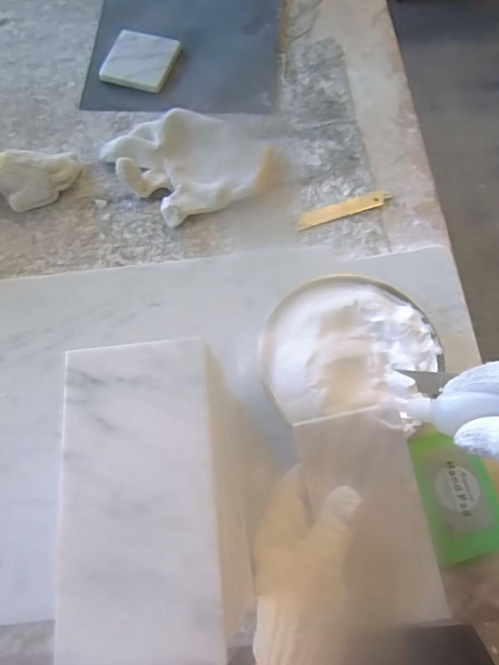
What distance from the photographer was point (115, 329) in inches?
17.76

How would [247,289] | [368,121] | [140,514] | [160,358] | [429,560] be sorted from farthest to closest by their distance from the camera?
[368,121] → [247,289] → [429,560] → [160,358] → [140,514]

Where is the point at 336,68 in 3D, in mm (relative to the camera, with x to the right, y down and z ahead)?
(103, -313, 566)

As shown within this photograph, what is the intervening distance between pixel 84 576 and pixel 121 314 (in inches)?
10.71

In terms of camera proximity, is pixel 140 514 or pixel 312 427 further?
pixel 312 427

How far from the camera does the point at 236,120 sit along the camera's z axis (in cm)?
53.3

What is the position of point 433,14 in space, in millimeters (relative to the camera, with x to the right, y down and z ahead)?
(598, -1037, 1552)

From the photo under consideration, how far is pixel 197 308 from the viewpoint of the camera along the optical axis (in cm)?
45.8

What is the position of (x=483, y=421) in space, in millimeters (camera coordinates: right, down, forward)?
(147, 56, 299)

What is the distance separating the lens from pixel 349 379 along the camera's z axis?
38.5 centimetres

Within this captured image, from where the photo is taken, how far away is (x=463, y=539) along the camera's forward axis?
36.1 cm

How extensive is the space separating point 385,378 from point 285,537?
0.484 ft

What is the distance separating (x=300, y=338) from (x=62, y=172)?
1.037 feet

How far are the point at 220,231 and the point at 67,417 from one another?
301 millimetres

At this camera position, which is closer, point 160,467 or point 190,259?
point 160,467

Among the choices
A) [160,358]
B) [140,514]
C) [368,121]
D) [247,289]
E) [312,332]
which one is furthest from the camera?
[368,121]

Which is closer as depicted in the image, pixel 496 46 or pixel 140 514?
pixel 140 514

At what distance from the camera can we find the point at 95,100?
21.94 inches

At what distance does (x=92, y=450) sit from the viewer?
241mm

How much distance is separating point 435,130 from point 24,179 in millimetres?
1150

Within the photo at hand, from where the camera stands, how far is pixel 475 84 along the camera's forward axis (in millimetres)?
1558

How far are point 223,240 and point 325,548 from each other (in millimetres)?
310

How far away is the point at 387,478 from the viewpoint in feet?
1.107
